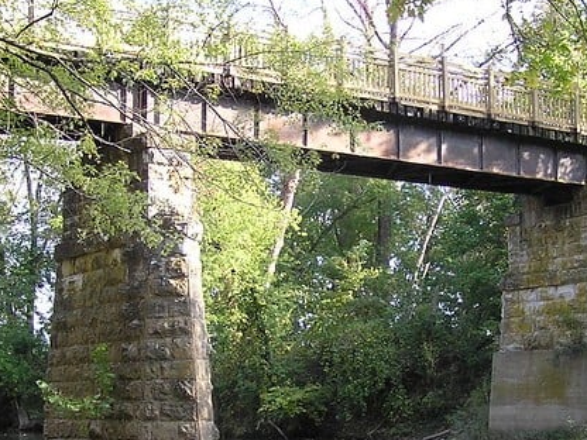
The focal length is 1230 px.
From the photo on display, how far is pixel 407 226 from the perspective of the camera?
57.7 m

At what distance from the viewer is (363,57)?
2440 centimetres

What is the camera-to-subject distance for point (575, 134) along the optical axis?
1133 inches

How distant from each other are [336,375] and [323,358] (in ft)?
2.66

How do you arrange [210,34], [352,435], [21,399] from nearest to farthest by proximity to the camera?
1. [210,34]
2. [352,435]
3. [21,399]

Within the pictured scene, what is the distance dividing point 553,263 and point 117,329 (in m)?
12.6

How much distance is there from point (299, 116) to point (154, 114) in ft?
11.0

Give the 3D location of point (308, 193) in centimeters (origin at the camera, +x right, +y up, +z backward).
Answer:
(68, 120, -5744)

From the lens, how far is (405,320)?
38.9 m

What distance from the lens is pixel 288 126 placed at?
2357cm

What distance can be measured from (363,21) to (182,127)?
69.4 ft

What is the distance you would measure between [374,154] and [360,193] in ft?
104

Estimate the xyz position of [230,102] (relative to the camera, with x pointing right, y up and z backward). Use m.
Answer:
(-1.16, 2.17, -22.96)

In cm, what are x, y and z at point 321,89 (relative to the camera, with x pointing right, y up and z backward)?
(44, 209, -2005)

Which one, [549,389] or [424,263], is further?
[424,263]

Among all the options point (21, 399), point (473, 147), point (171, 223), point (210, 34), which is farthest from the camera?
point (21, 399)

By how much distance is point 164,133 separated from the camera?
44.1 feet

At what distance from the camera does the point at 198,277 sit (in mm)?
21542

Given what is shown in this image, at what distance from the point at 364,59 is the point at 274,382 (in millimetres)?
15907

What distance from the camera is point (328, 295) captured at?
41.2m

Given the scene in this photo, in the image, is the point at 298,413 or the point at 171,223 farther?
the point at 298,413

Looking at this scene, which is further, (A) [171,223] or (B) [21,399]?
(B) [21,399]

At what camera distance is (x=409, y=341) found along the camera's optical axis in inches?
1495
